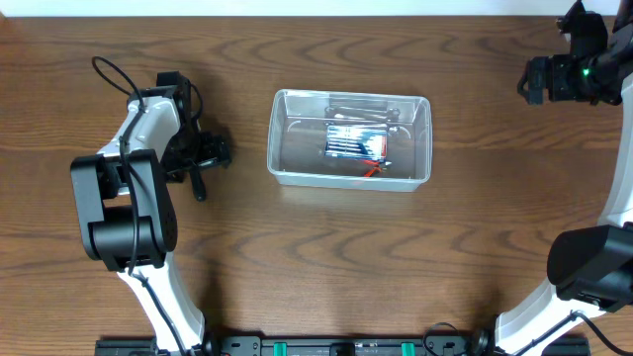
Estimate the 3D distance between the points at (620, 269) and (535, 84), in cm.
29.5
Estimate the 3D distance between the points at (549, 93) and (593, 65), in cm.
6.7
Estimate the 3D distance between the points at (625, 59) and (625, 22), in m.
0.08
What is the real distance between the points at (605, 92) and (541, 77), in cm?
8.8
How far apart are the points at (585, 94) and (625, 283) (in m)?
0.28
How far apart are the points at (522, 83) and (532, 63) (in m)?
0.06
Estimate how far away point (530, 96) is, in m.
0.66
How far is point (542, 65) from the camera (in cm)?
65.7
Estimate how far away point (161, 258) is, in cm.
54.1
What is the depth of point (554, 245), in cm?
53.2
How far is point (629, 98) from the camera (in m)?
0.48
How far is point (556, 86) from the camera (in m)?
0.64
